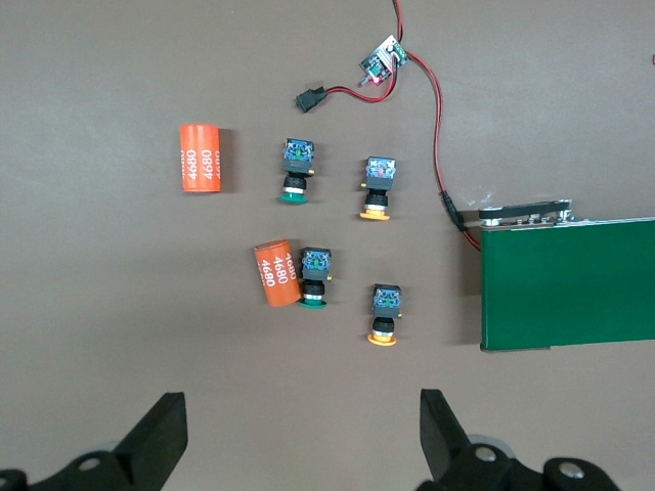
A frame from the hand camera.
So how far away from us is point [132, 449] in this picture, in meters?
0.113
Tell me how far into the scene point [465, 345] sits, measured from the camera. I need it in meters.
0.563
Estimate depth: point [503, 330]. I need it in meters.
0.484
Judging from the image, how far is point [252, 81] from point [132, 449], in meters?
0.476
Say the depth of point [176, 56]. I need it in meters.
0.497
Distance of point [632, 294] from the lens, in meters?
0.471
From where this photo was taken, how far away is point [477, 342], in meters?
0.562
